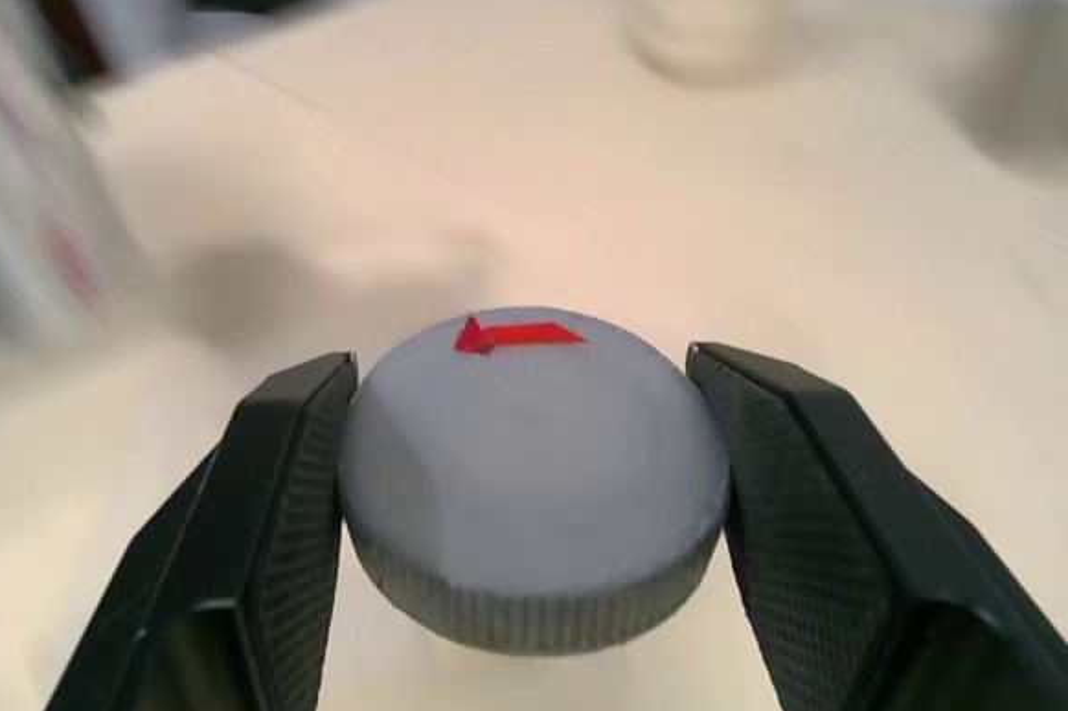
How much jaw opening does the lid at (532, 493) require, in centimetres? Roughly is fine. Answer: 4 cm
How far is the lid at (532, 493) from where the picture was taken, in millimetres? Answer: 78 mm
